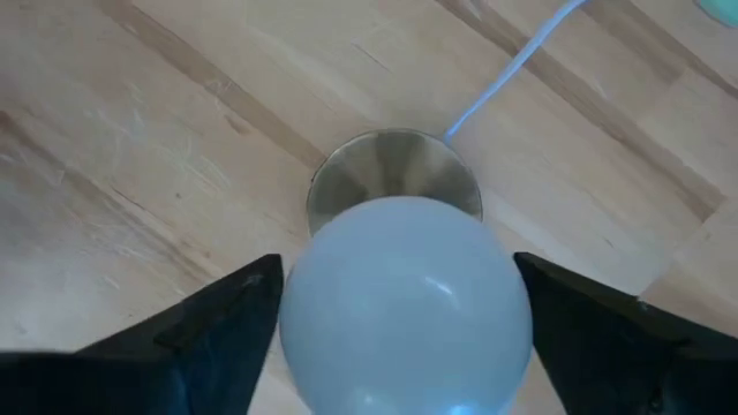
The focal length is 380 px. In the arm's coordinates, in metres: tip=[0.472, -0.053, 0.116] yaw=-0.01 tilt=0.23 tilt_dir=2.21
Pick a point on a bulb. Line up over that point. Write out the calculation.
Bulb: at (403, 306)
Spot straight below the gripper: (401, 271)
Error right in the image ≈ 0.002 m
Error up in the image ≈ 0.001 m
Image right, in the arm's axes = (cos(yaw), sin(yaw)) = (cos(-0.01), sin(-0.01)) = (1.000, -0.010)
Image up, in the arm's axes = (-sin(yaw), cos(yaw)) = (0.010, 1.000)
Move = error right × image right + error up × image up = 0.002 × (1.000, -0.010) + 0.001 × (0.010, 1.000) = (0.002, 0.001) m
Goal = tip + move = (0.472, -0.053) + (0.002, 0.001) = (0.474, -0.052) m
Distance to move = √(0.002² + 0.001²) = 0.002 m
Lined up already (within 0.02 m)? 0.002 < 0.02, so yes
